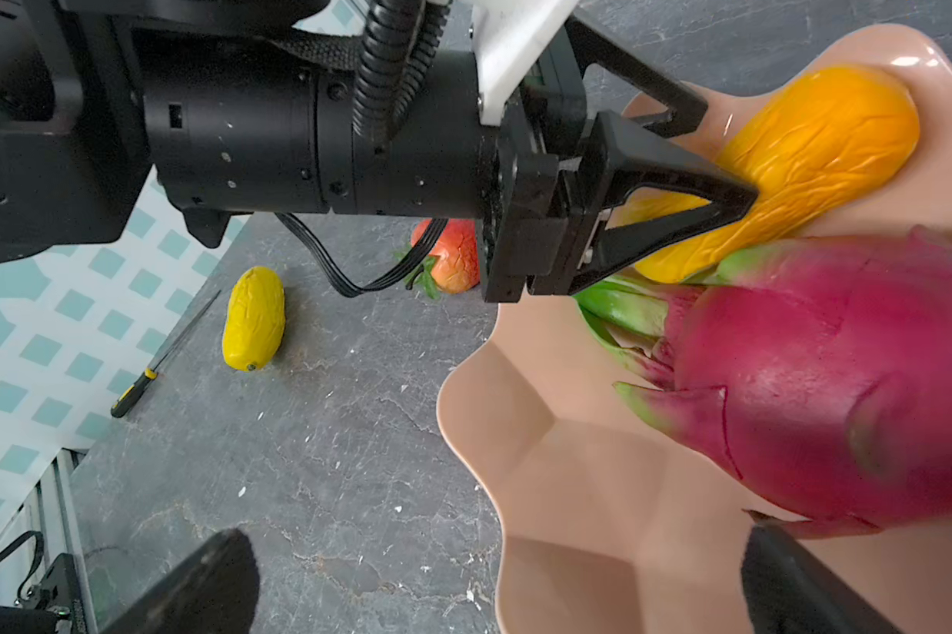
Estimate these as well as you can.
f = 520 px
**Question:** From the camera's view, to reach the dragon fruit located at 883,376, which way must the strawberry located at 447,273 travel horizontally?
**Answer:** right

**Question:** Moving the dragon fruit located at 883,376 so it sits at the strawberry located at 447,273: farther from the camera, or closer to the camera?
**Answer:** farther

**Question:** For lining up with the yellow oblong fruit located at 258,299, which lateral direction is correct for the gripper?
**Answer:** left

